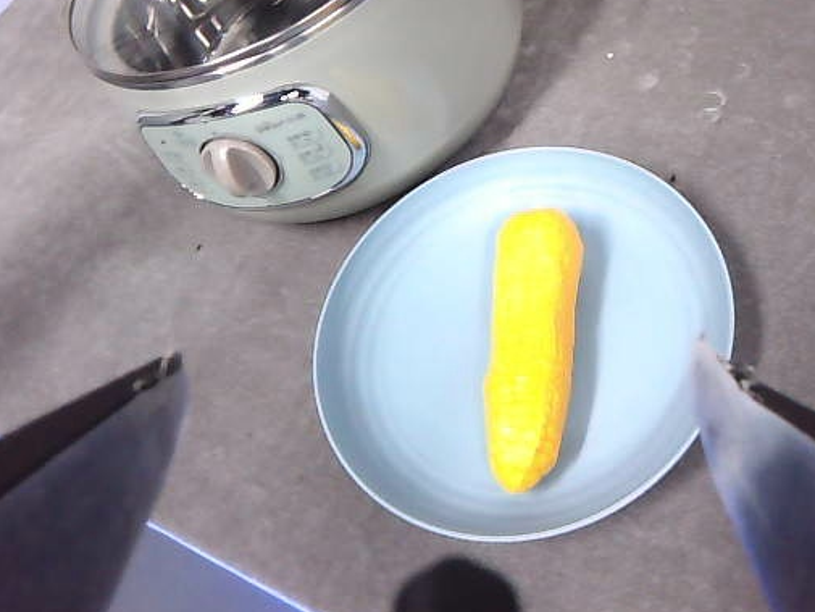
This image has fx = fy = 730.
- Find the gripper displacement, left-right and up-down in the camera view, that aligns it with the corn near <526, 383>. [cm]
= 3.5 right and 9.8 down
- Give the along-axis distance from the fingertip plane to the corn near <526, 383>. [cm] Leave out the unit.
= 14.7
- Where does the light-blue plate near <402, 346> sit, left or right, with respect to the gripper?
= left
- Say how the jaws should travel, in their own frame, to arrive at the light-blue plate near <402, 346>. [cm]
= 2.1 left, 11.7 down and 21.1 forward
